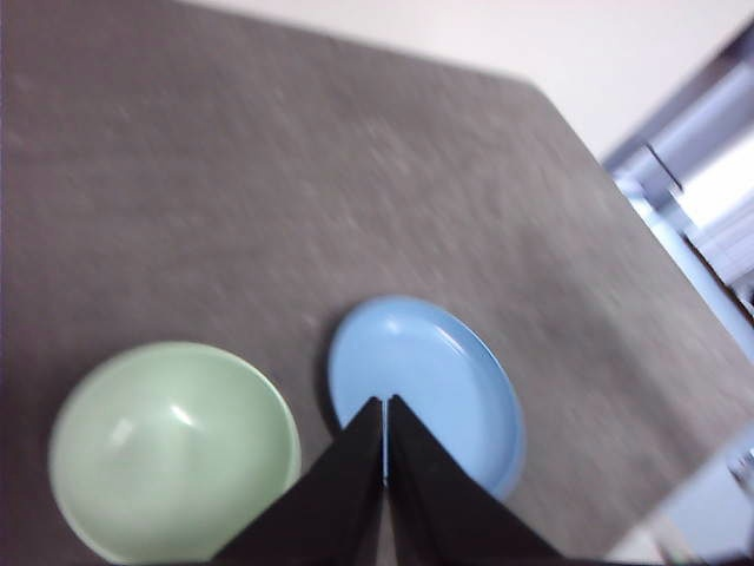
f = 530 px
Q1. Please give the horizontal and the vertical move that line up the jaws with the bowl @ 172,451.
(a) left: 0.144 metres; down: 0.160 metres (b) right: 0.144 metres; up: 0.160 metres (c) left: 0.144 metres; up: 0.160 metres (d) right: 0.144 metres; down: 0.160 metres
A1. (a) left: 0.144 metres; down: 0.160 metres

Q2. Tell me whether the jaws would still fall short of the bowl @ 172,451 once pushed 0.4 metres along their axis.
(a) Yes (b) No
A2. (b) No

